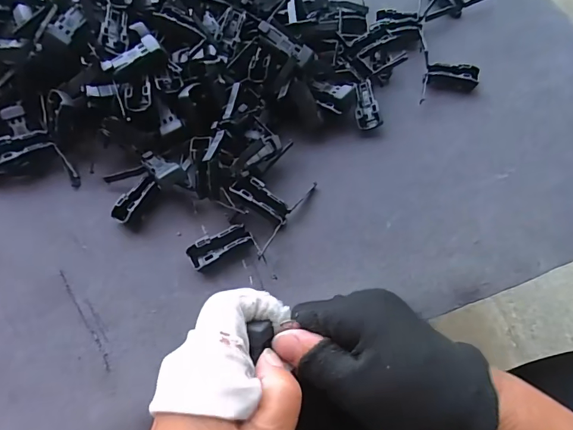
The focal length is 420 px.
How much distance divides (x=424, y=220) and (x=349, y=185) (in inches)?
2.60

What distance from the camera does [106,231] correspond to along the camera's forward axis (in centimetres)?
34.0

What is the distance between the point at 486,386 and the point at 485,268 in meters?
0.12

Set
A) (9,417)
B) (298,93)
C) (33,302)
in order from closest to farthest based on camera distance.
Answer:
(9,417) < (33,302) < (298,93)

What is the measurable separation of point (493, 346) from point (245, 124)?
26.41 inches

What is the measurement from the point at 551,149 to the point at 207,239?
0.30 metres

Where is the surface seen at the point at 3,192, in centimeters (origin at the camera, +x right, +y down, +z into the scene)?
(-23.9, -1.8, 36.8)

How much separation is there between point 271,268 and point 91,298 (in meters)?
0.13

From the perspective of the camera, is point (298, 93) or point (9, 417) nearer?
point (9, 417)

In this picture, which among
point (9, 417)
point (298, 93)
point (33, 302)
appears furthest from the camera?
point (298, 93)

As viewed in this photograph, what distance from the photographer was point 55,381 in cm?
28.0

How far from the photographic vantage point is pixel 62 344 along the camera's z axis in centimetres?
29.2

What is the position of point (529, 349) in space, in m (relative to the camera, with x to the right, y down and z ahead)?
(0.462, 0.257, 0.767)

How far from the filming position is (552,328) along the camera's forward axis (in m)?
0.78

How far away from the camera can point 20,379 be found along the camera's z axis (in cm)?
28.3

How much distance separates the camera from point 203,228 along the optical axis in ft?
1.10

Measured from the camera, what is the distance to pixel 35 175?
377 mm

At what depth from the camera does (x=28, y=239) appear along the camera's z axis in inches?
13.31

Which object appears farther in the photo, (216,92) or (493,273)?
(216,92)

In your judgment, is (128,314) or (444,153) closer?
(128,314)

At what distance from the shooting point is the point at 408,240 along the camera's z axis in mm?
319

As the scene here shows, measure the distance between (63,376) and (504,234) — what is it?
33.1 centimetres

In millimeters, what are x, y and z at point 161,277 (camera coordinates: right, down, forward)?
(-93, 48, 317)
